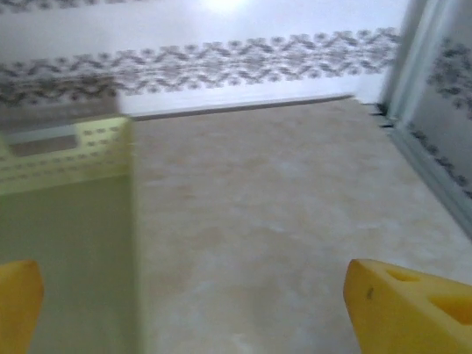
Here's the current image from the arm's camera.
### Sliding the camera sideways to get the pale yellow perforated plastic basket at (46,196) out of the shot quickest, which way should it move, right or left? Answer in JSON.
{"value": "right"}

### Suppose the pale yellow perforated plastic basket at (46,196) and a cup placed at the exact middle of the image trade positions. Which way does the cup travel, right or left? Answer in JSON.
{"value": "left"}

